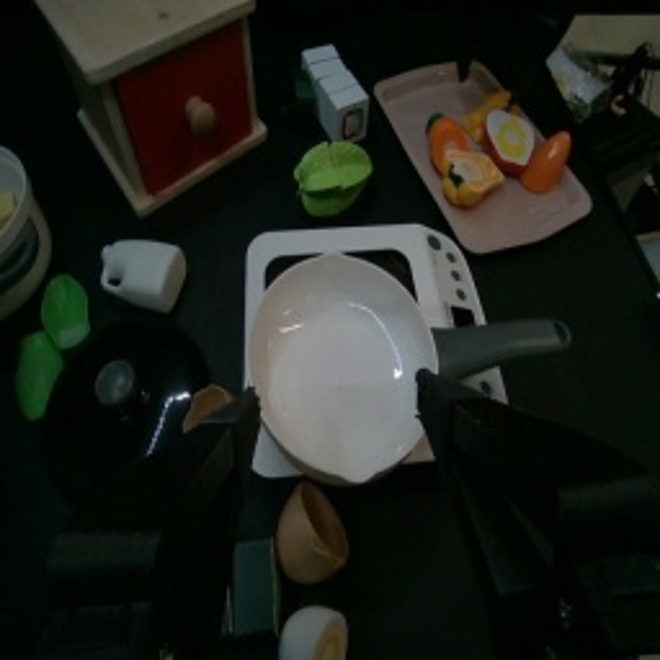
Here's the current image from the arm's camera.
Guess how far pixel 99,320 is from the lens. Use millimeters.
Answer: Approximately 316 mm.
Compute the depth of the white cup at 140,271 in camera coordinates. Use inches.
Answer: Approximately 12.2 in.
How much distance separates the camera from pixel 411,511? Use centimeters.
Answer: Approximately 26.6 cm.
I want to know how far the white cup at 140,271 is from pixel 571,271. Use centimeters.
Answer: Approximately 36.3 cm.
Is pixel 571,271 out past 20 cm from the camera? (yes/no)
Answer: Yes.
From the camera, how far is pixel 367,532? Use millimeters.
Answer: Approximately 260 mm.
